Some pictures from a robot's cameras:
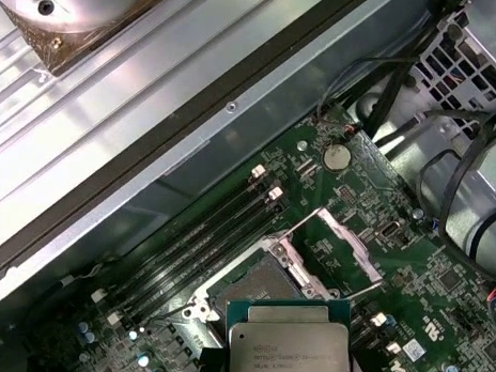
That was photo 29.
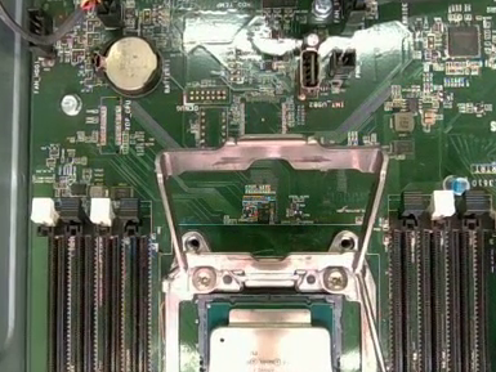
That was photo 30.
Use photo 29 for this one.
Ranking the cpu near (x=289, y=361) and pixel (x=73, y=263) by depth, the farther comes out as pixel (x=73, y=263).
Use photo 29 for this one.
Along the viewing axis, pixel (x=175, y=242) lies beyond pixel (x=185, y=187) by 5 cm.
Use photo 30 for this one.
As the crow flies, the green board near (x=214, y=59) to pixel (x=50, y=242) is 9 cm.
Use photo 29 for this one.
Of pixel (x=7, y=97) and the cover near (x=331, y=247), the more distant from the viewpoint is pixel (x=7, y=97).
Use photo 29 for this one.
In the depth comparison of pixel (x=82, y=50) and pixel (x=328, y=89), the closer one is pixel (x=328, y=89).
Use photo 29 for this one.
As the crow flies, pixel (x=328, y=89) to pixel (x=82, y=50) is 22 cm.
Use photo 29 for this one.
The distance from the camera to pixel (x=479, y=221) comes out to 32 cm.
